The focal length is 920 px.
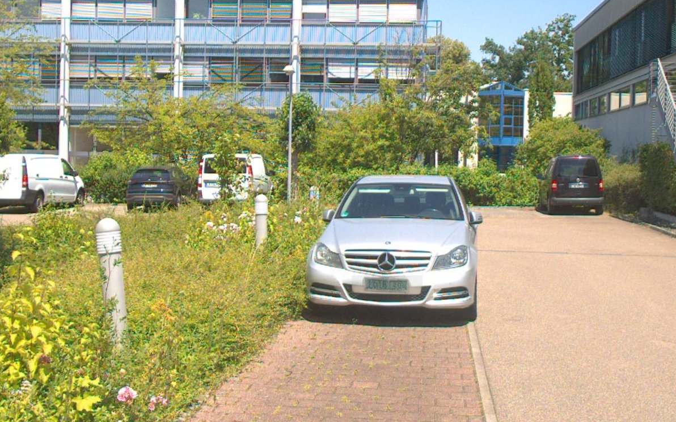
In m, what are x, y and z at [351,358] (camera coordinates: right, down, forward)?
(0.11, 1.17, 7.67)

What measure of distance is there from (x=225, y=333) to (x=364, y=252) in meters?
2.43

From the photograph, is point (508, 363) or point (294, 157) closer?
point (508, 363)

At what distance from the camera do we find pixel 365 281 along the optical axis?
9.08m

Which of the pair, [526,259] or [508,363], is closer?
[508,363]

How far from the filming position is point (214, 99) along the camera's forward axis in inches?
1494

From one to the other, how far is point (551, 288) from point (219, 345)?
20.8ft

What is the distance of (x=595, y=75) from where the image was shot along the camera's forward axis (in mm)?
50252

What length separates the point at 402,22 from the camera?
45.3 m

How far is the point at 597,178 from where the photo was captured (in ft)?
95.1

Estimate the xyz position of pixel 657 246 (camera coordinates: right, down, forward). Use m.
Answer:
(6.62, 0.70, 19.01)

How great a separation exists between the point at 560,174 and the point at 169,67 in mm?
24047

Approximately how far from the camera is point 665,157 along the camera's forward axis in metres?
24.5

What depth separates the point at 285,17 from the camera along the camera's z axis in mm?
51800

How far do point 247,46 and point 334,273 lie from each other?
3799cm

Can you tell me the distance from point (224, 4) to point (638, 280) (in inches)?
1528

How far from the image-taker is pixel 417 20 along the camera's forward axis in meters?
45.2

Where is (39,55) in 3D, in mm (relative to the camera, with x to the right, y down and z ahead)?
(-13872, -6923, 42299)

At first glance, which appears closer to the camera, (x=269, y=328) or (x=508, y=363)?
(x=508, y=363)

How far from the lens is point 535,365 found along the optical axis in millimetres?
7381

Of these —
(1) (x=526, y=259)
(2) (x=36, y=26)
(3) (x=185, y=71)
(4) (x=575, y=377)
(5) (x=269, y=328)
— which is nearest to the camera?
(4) (x=575, y=377)

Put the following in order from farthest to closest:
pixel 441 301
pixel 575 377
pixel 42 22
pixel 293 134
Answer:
pixel 42 22
pixel 293 134
pixel 441 301
pixel 575 377

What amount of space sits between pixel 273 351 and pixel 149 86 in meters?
32.1
